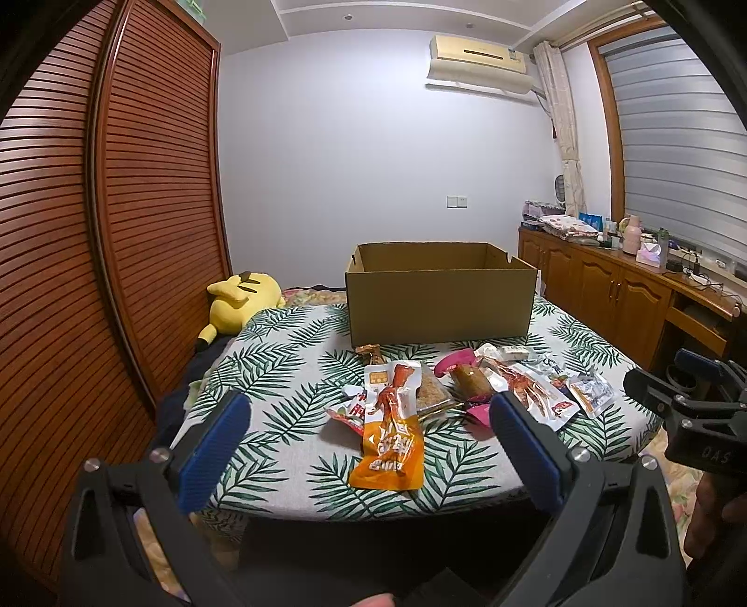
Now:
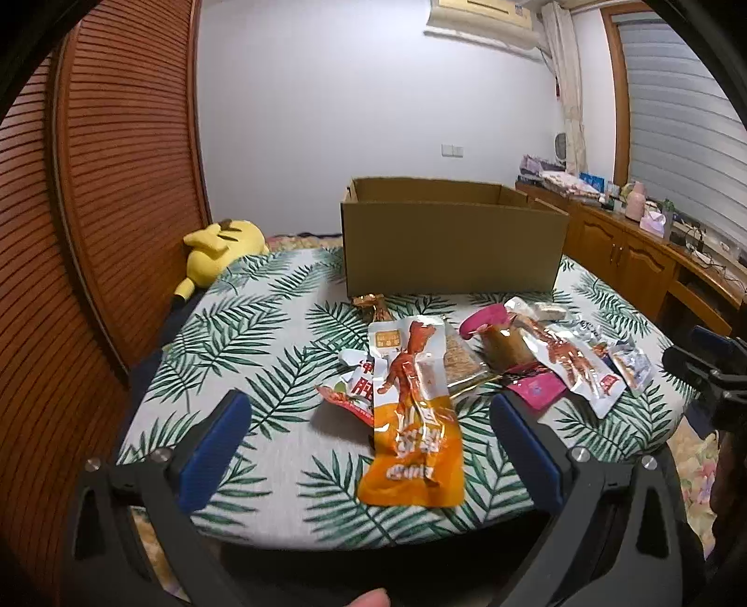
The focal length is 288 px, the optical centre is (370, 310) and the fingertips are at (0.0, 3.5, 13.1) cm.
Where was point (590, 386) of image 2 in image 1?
[542, 411]
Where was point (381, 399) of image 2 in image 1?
[370, 418]
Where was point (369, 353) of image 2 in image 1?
[364, 387]
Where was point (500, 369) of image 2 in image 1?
[464, 398]
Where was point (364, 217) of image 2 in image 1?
[366, 284]
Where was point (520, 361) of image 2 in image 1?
[480, 392]
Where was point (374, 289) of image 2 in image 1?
[372, 340]
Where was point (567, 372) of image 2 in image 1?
[522, 400]
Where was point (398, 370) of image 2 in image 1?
[383, 398]
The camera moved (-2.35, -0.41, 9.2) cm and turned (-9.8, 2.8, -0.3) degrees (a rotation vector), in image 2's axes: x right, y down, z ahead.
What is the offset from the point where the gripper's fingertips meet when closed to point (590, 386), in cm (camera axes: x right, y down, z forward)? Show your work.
Same point in image 1: (542, 411)
Lens distortion: too large to triangulate
Estimated depth ≈ 20.0 cm
Right of the camera ≈ 20.2 cm
Down from the camera ≈ 7.0 cm
Offset = (right, down, depth) − fingertips = (20.2, 7.0, 20.0) − (0.0, 3.5, 13.1) = (20.2, 3.5, 6.9) cm
Between the fingers? no
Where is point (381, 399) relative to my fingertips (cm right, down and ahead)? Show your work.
Same point in image 1: (370, 418)
Lens distortion: too large to triangulate
Estimated depth ≈ 20.9 cm
Right of the camera ≈ 0.8 cm
Down from the camera ≈ 6.7 cm
Offset = (right, down, depth) − fingertips = (0.8, 6.7, 20.9) − (0.0, 3.5, 13.1) = (0.8, 3.2, 7.8) cm
Between the fingers? no
